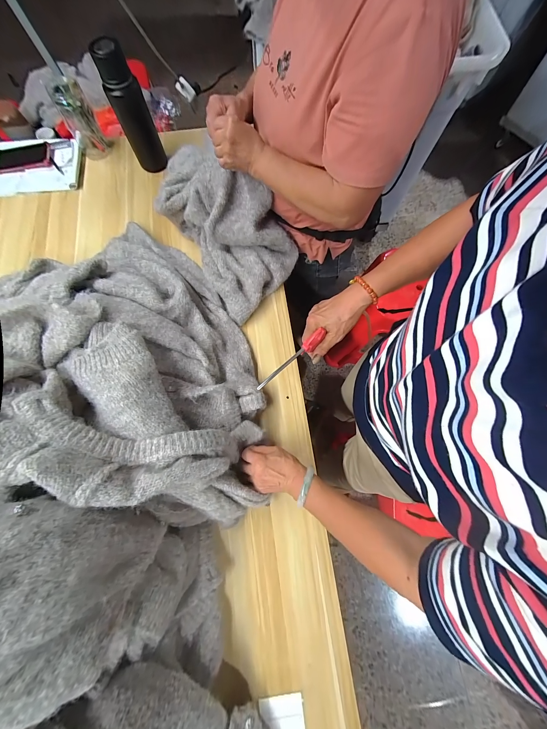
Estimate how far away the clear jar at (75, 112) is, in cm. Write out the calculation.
Edge pixels: (57, 77), (100, 158)
Real size parallel to the image plane ≈ 26.1 cm
Apparent size = √((100 − 57)² + (158 − 77)²) = 92 px
Focal length ≈ 250 px
Distance = focal length × real size / apparent size = 250 × 26.1 / 92 = 70.9 cm
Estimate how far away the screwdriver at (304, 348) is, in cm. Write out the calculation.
Edge pixels: (260, 390), (324, 328)
Real size parallel to the image plane ≈ 14.6 cm
Apparent size = √((324 − 260)² + (390 − 328)²) = 89 px
Distance = focal length × real size / apparent size = 250 × 14.6 / 89 = 41.0 cm
